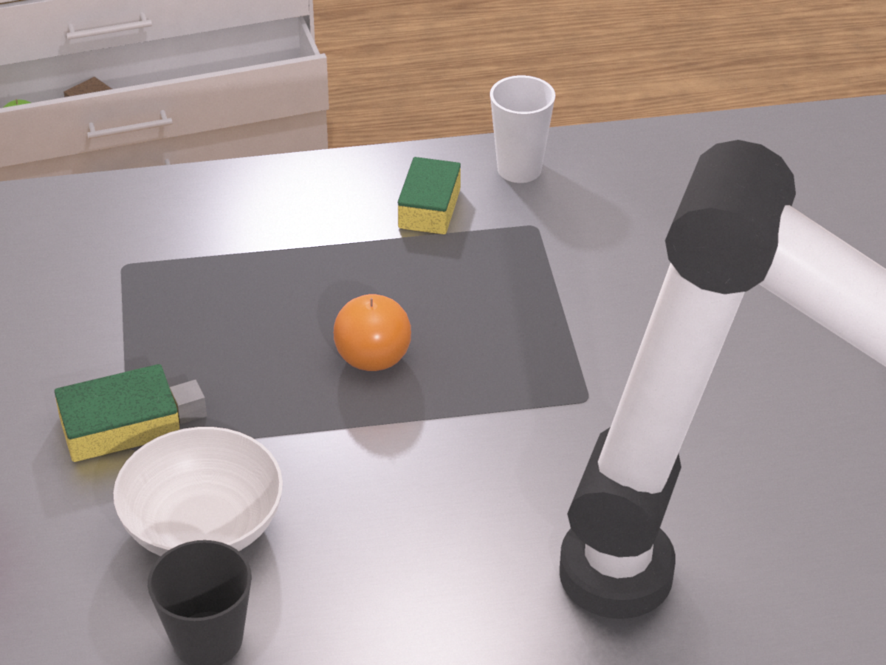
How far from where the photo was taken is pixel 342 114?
335.0 centimetres

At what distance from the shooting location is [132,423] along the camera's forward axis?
5.879 feet

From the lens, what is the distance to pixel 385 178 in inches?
84.16

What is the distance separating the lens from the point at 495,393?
1.88 metres

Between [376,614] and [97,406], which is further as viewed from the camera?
[97,406]

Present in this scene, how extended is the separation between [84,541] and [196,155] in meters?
1.51

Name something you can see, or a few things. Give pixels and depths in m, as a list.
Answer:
- sponge (429, 195): 2.050 m

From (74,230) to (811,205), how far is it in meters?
0.84

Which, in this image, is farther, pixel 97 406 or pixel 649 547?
pixel 97 406

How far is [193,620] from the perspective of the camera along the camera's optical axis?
61.17 inches

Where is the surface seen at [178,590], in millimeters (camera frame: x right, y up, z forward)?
(-237, -231, 1634)

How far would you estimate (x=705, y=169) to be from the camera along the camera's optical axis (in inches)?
54.02

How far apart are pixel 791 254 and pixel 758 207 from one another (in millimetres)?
48

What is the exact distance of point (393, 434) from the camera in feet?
6.01

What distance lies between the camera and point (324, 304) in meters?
1.98

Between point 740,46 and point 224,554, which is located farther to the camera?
point 740,46

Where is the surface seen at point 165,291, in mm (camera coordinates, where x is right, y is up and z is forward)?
(-303, 45, 1988)

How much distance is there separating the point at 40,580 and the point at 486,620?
0.42 meters
